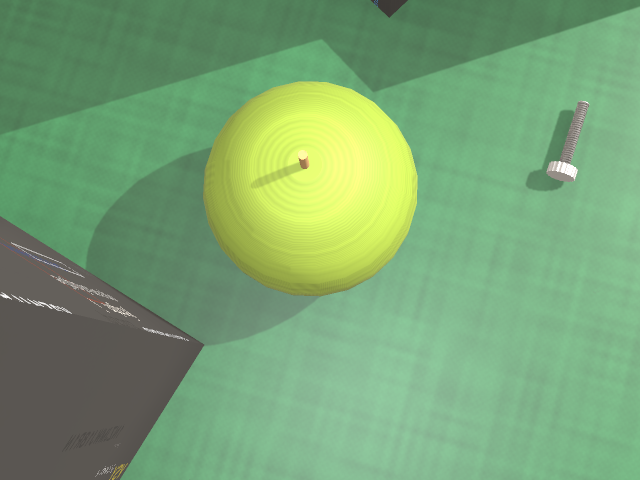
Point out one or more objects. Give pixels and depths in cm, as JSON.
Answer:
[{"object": "bolt", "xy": [563, 164], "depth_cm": 27.6}]

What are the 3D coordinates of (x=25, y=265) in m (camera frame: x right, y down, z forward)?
(-0.063, 0.005, 0.180)

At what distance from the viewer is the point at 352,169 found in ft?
0.747

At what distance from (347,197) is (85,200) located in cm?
10.9

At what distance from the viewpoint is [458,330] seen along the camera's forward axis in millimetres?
277

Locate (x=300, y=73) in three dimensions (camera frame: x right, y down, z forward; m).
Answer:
(-0.007, -0.059, 0.294)

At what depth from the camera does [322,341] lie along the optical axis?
27.9 cm

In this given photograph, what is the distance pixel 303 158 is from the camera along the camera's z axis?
0.217 m

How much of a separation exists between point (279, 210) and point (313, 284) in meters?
0.026

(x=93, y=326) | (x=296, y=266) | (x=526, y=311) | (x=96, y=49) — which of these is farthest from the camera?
(x=96, y=49)

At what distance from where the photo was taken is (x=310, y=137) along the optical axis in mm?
229

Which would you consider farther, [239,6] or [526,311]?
[239,6]

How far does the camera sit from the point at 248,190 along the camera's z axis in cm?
23.0

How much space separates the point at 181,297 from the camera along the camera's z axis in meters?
0.283

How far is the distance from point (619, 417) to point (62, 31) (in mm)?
234

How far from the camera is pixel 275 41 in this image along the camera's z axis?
0.974 feet

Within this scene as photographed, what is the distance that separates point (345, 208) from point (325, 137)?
2.0 cm

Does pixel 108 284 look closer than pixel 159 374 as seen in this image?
No
